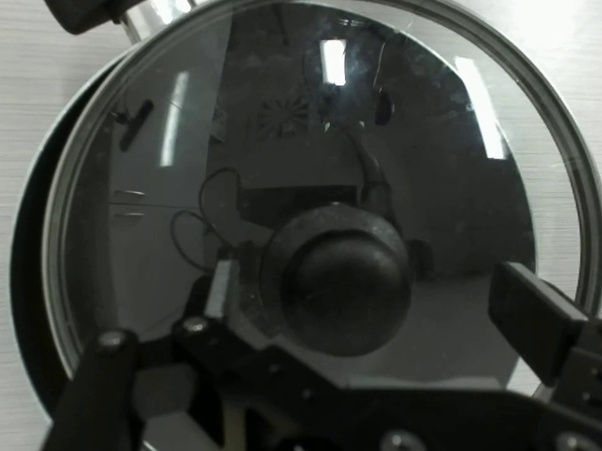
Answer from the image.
Estimate the true distance between pixel (448,87) and pixel (41,417). -> around 12.4 inches
Quick sanity check: pixel (448,87) more than 20 inches out from the camera? -> no
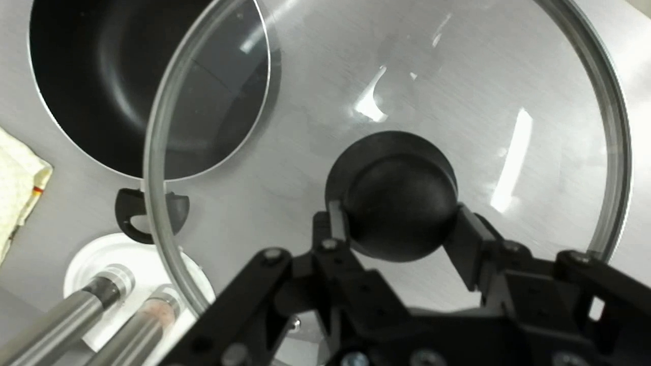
Estimate the true distance between pixel (543,40) and pixel (142,311). -> around 23.5 inches
Quick sanity check: pixel (470,237) more than 10 inches out from the camera? -> no
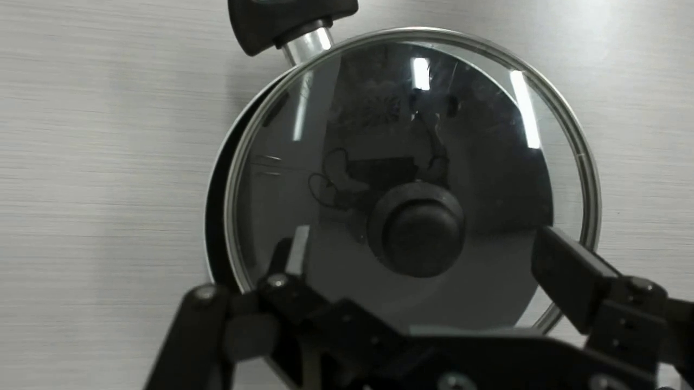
Estimate the true distance between pixel (352,357) and pixel (583,187). -> around 9.1 inches
Quick sanity check: pixel (271,143) more than 23 inches out from the camera? -> no
